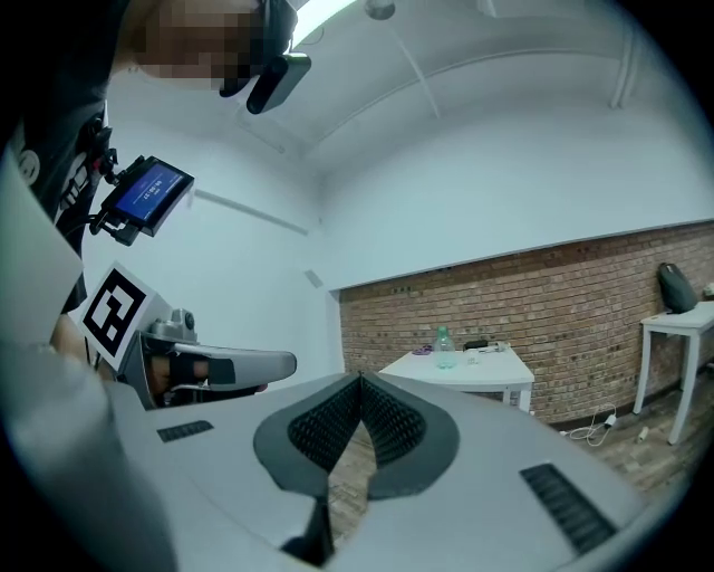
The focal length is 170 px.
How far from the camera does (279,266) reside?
1574 millimetres

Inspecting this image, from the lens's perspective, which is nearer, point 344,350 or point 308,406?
point 308,406

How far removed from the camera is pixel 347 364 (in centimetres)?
181.3

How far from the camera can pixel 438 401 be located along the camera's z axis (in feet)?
0.203

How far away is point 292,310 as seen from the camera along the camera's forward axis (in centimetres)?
163.4

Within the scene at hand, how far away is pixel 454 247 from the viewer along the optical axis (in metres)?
1.146

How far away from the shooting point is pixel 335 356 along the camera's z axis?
181.0cm

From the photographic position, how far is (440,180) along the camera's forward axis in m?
1.221

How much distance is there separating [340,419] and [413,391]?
0.043 metres

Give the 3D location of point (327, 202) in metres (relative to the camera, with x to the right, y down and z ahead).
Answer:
(-0.438, -1.150, 2.029)

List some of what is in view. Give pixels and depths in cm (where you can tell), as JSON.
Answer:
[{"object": "white table", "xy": [468, 373], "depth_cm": 73.2}, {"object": "brick wall", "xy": [558, 302]}, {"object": "green bottle", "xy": [444, 348], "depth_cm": 87.4}]

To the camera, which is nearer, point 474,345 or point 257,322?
point 474,345

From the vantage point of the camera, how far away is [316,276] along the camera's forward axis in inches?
71.69

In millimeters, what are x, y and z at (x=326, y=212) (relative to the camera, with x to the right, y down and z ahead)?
(-444, -999, 2018)

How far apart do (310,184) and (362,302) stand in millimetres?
1698

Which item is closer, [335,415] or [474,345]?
[335,415]

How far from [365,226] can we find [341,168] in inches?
42.10

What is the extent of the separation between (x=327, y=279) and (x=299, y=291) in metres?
0.339
